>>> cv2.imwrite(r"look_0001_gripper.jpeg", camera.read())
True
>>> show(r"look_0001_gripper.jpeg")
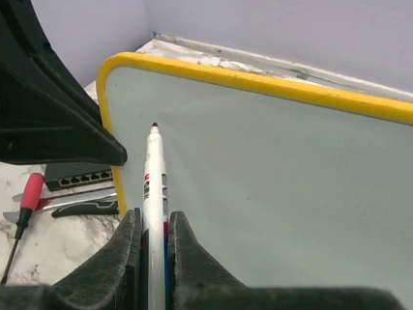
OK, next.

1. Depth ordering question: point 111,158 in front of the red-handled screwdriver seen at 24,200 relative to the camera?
yes
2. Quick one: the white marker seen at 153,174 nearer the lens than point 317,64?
yes
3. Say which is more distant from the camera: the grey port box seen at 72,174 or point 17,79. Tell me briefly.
I'd go with the grey port box seen at 72,174.
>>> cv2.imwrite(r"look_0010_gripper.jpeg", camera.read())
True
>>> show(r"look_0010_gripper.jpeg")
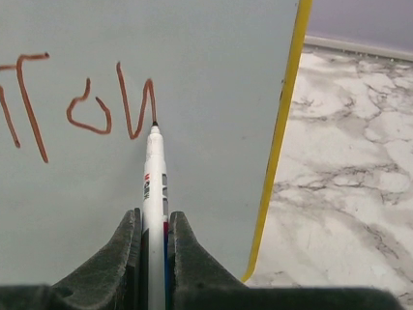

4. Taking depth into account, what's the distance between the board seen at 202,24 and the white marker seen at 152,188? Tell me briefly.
~7.5 cm
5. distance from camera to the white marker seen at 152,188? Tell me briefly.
15.4 cm from the camera.
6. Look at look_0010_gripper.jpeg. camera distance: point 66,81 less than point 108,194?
yes
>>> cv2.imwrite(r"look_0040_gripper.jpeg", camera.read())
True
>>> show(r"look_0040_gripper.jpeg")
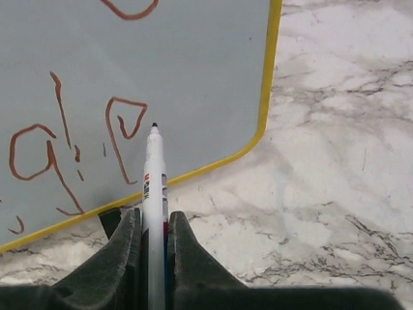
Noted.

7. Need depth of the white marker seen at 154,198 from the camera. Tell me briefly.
That's 14.6 cm.
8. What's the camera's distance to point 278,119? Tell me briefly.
Close to 30.5 cm.
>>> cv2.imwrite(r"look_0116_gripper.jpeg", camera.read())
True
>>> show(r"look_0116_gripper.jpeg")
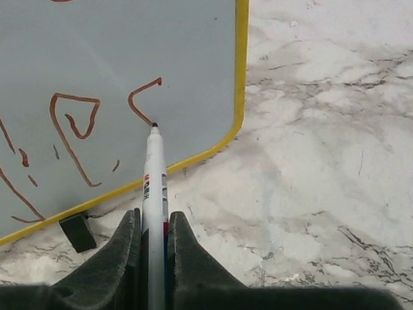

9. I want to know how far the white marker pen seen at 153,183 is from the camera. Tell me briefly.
The white marker pen seen at 153,183 sits about 15.4 cm away.
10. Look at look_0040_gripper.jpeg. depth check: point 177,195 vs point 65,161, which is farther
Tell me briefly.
Point 177,195 sits farther back.
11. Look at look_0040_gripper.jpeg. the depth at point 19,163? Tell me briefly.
I'd estimate 19.4 cm.
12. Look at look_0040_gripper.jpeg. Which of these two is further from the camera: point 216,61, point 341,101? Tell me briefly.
That would be point 341,101.
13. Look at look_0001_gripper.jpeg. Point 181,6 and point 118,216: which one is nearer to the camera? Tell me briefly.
Point 118,216, I think.
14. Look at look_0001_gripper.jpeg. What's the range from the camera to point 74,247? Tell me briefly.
The camera is 45.5 cm from point 74,247.
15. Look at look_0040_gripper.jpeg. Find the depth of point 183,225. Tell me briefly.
Maybe 12.6 cm.
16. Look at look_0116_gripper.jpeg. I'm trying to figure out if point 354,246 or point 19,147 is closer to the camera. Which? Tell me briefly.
That would be point 19,147.
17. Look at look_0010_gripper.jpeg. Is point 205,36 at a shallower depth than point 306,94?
yes
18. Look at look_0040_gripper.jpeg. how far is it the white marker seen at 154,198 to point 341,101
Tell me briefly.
About 22.2 cm, straight-line.
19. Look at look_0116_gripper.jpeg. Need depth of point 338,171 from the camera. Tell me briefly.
Roughly 26.2 cm from the viewpoint.
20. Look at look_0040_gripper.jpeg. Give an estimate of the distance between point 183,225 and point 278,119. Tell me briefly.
Best guess: 19.7 cm.
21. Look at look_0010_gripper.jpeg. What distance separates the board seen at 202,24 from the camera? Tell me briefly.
Somewhere near 16.8 cm.
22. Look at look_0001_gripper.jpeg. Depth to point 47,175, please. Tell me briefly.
I'd estimate 51.7 cm.
